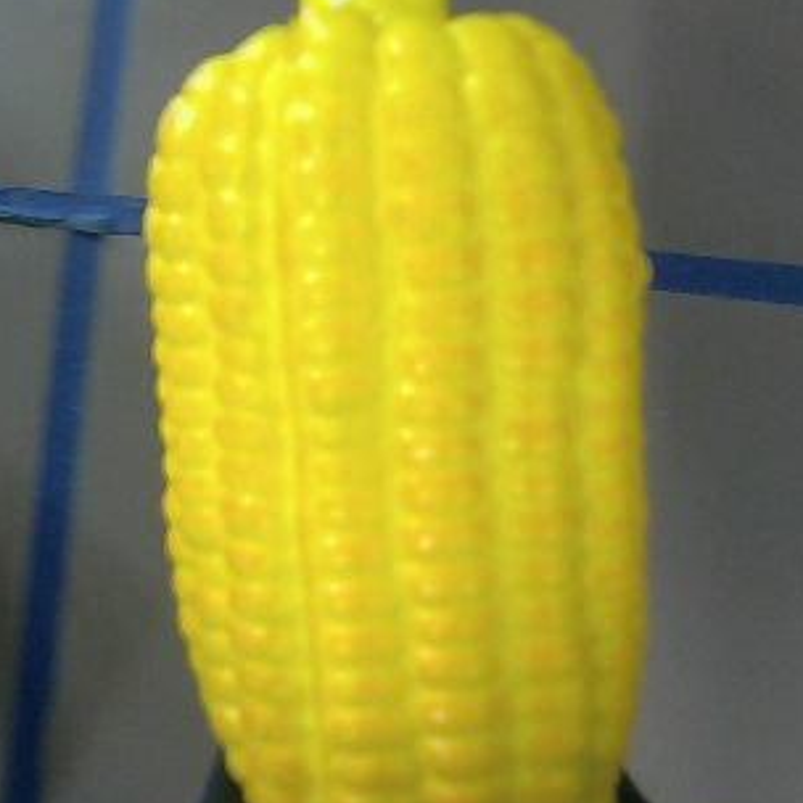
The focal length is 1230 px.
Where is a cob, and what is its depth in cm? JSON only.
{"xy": [400, 270], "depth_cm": 10.9}
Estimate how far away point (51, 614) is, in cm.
31.1
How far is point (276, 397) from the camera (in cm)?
11.3
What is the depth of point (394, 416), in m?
0.11
